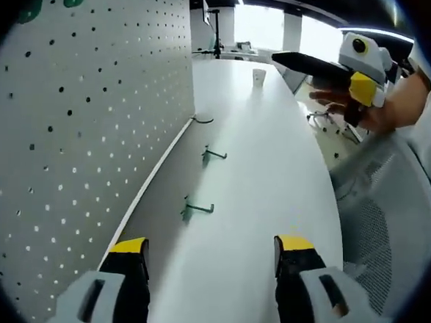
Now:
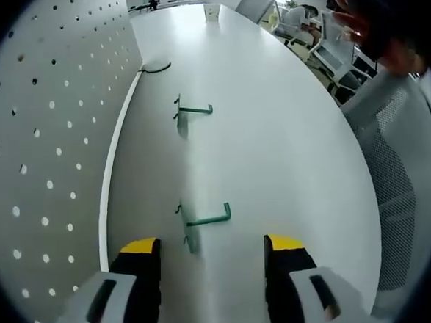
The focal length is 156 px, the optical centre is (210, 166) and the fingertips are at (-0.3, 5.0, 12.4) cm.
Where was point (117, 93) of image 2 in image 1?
[169, 128]
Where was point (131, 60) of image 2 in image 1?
[187, 103]
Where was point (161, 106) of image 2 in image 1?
[197, 148]
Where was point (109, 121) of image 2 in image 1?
[157, 149]
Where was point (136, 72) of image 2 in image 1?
[189, 118]
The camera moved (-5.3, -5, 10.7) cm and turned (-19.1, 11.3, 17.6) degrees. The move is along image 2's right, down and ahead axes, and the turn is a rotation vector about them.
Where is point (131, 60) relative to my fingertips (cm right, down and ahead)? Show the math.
Match in image 1: (187, 103)
Lens distortion: too large to triangulate
Depth ≈ 18.8 cm
Right of the camera ≈ -13.0 cm
Down from the camera ≈ -17.6 cm
From the fingertips = (right, down, depth) - fingertips = (-13.0, -17.6, 18.8) - (-0.3, 5.0, 12.4) = (-12.7, -22.6, 6.4) cm
If I closed now, would that point be between the fingertips? no
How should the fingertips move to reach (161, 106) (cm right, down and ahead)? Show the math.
Match in image 1: (197, 148)
Lens distortion: too large to triangulate
Depth ≈ 18.7 cm
Right of the camera ≈ -6.5 cm
Down from the camera ≈ -7.9 cm
From the fingertips = (right, down, depth) - fingertips = (-6.5, -7.9, 18.7) - (-0.3, 5.0, 12.4) = (-6.2, -12.9, 6.3) cm
If I closed now, would that point be between the fingertips? no
